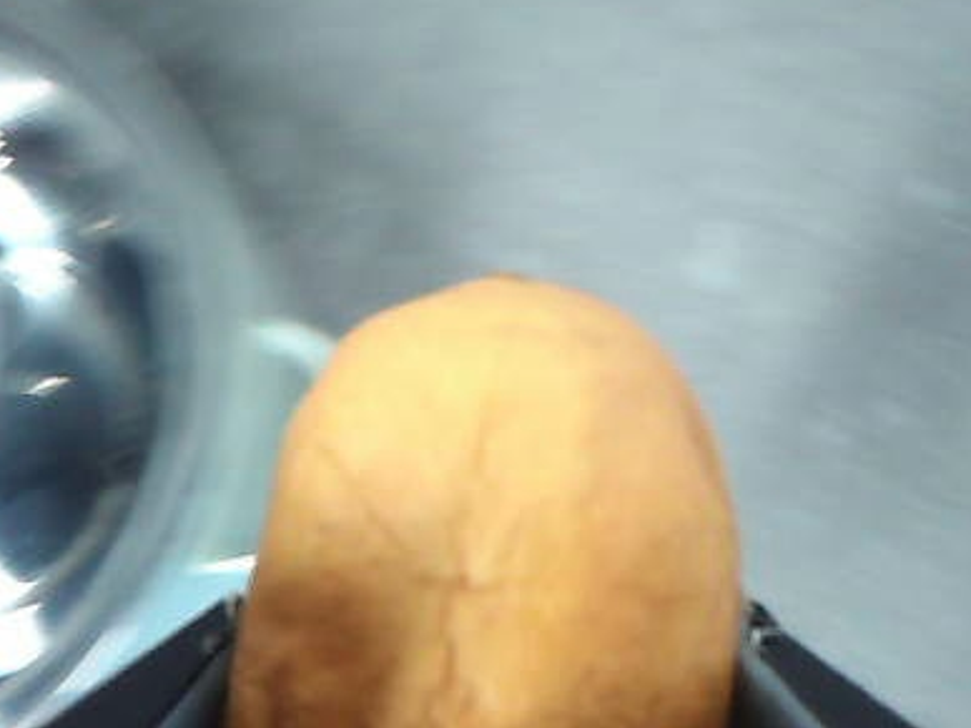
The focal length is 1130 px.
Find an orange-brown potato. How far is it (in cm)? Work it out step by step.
Location: (490, 628)
Endpoints: (239, 630), (728, 681)
Size in the image = sqrt((728 - 239)^2 + (681 - 630)^2) = 492 px
Actual size: about 4.6 cm
Depth = focal length * actual size / size in the image = 1130 * 4.6 / 492 = 10.6 cm
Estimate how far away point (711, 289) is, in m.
0.438
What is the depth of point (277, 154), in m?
0.454
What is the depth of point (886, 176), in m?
0.444
